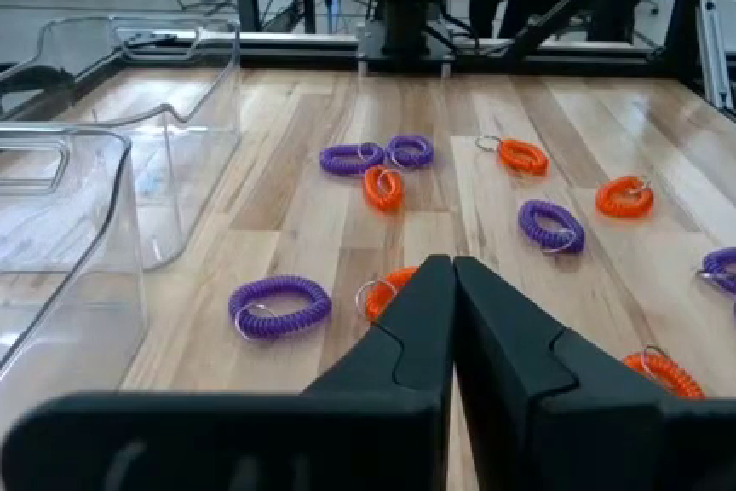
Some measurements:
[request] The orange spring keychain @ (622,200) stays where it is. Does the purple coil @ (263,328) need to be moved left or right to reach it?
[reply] right
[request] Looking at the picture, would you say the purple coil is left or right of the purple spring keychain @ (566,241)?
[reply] left
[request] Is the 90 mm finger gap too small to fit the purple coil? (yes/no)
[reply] no
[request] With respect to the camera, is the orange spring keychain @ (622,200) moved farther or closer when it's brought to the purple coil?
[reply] closer
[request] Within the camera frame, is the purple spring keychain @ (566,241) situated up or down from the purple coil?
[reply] up
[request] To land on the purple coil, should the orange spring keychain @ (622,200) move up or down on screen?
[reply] down
